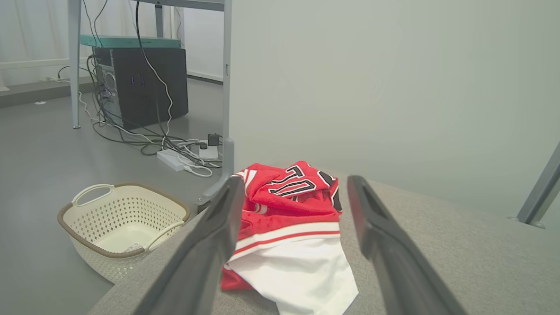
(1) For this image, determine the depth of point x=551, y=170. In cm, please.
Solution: 60.9 cm.
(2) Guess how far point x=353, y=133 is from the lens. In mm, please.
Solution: 814 mm.
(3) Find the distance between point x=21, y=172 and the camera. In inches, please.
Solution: 46.4 in.
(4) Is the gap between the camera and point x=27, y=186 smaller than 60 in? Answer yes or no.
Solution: Yes.
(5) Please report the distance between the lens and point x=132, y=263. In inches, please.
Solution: 24.0 in.
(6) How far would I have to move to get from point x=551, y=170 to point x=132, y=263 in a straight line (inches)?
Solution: 42.5 in.
